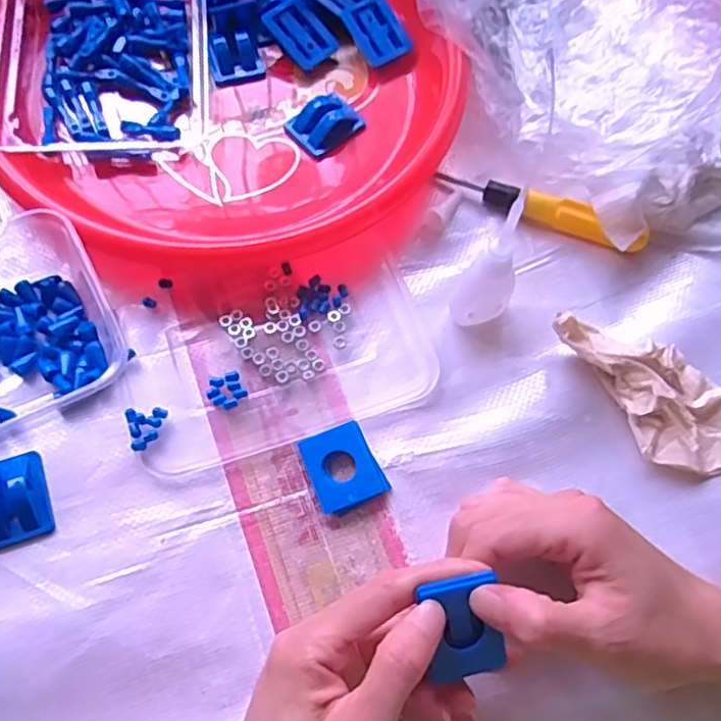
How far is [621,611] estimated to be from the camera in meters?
0.260

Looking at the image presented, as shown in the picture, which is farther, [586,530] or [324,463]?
[324,463]

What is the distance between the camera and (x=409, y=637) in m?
0.248

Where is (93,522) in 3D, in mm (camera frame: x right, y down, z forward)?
(-136, 83, 336)

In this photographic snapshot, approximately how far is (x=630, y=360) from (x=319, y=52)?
0.288 meters

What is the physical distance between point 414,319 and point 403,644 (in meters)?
0.194

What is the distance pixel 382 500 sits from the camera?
0.345 m

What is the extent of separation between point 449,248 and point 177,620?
0.856ft

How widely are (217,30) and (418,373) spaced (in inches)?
10.78

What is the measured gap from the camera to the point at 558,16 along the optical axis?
0.450 metres

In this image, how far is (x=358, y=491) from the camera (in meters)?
0.339

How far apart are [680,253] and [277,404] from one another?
267 mm

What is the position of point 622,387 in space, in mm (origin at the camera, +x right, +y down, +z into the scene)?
(143, 15, 365)

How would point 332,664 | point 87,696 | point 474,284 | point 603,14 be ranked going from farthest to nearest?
point 603,14, point 474,284, point 87,696, point 332,664

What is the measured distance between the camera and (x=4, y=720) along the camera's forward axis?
0.960 ft

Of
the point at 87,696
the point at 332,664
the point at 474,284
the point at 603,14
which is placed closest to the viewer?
the point at 332,664

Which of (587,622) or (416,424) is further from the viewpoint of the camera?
(416,424)

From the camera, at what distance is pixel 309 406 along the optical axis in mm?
367

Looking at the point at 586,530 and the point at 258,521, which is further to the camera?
the point at 258,521

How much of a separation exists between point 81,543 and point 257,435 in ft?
0.336

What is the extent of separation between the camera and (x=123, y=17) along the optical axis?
45.1cm

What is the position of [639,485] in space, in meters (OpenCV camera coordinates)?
(0.150, 0.067, 0.354)

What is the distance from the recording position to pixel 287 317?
0.381 meters
